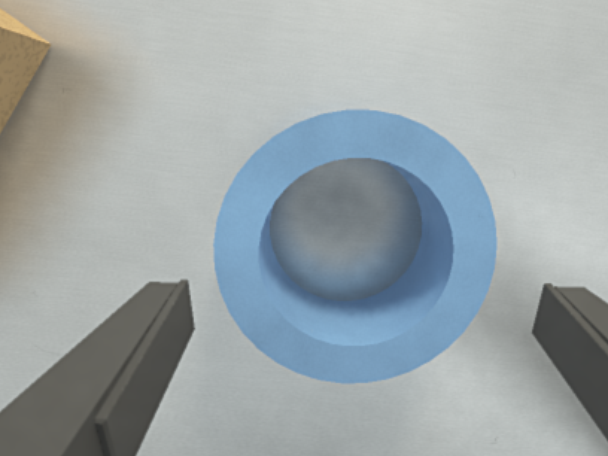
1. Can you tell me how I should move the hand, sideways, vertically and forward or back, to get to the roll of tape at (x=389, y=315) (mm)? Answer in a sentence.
Move 19mm right, 52mm down and 71mm forward.
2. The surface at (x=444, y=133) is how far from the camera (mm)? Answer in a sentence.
The camera is 205mm from the surface at (x=444, y=133).
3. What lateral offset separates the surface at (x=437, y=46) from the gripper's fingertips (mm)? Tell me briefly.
41mm right, more or less.
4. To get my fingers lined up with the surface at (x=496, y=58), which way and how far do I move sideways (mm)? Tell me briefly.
69mm right.
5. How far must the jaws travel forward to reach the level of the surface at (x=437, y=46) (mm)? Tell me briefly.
The surface at (x=437, y=46): 122mm.
